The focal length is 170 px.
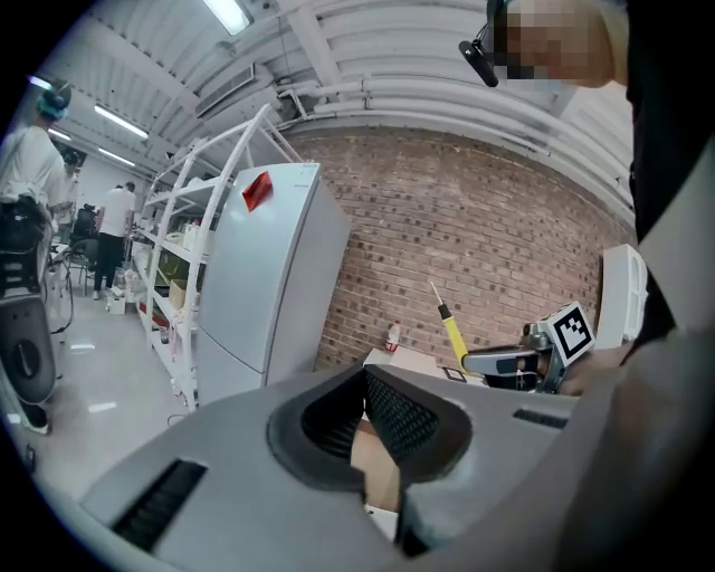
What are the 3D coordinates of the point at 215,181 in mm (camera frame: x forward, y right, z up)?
(653, -773, 542)

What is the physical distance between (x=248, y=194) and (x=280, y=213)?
0.693ft

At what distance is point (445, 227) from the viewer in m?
1.01

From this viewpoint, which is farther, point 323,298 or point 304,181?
point 323,298

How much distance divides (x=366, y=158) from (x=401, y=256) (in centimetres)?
88.3

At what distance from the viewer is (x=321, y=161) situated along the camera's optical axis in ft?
4.23

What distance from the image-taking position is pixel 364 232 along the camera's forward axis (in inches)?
44.89

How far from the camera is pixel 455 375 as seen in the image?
82.7cm

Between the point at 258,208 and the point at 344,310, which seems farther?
the point at 344,310

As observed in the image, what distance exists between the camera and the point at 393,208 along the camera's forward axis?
1.11 metres

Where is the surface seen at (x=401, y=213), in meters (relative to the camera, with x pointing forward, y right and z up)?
(1.090, 0.288, 0.472)

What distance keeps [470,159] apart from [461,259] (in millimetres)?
848

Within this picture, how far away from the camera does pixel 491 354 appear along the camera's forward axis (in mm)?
188

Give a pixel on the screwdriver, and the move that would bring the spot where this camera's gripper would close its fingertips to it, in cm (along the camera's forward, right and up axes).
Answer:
[450, 335], offset (12.4, 13.2, -2.8)

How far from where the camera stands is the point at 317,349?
1071mm

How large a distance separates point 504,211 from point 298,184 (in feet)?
4.29

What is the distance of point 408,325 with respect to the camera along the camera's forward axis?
3.353ft
